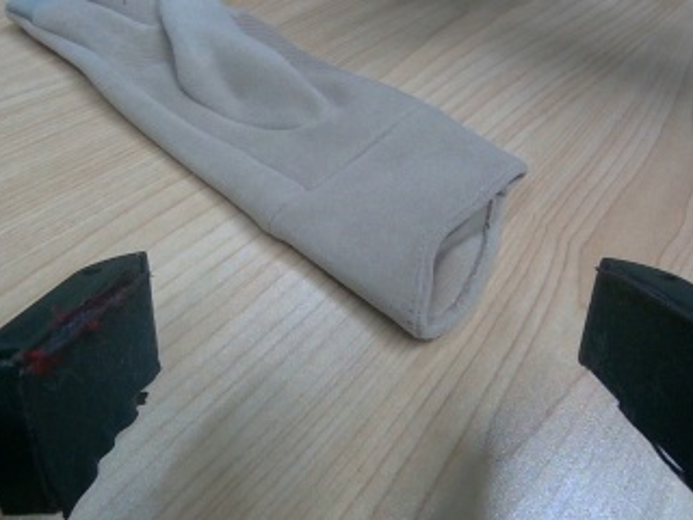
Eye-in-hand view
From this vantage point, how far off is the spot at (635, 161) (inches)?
It's 7.6 inches away.
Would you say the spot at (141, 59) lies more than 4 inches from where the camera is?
Yes
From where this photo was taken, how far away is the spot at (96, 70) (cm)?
About 19.4 centimeters.
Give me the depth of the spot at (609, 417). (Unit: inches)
About 4.8 inches from the camera.
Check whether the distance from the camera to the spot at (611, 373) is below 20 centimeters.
Yes
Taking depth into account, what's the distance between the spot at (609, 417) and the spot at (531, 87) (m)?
Just about 0.156 meters.
